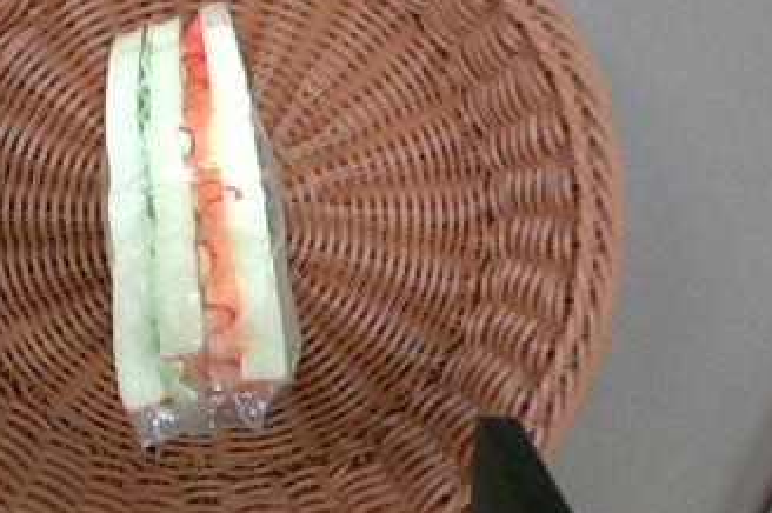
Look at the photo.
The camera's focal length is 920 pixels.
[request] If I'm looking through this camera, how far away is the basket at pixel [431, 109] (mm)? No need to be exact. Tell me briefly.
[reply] Looks like 362 mm.
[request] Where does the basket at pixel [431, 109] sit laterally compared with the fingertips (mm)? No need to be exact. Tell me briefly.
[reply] 74 mm to the right to line up with the basket at pixel [431, 109].
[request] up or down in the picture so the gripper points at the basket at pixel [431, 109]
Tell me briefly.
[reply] Needs to go up.
